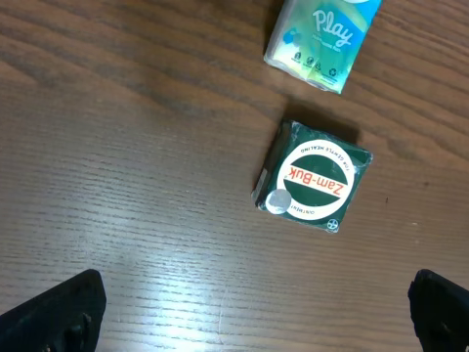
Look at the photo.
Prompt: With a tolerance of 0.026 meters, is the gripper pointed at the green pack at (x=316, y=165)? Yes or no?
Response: no

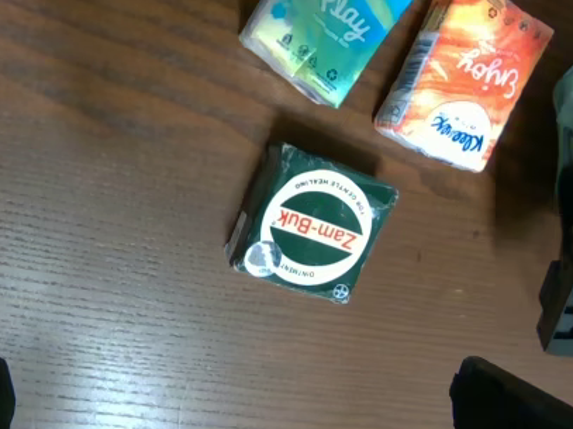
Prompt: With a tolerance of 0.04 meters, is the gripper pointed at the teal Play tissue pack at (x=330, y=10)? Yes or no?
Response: no

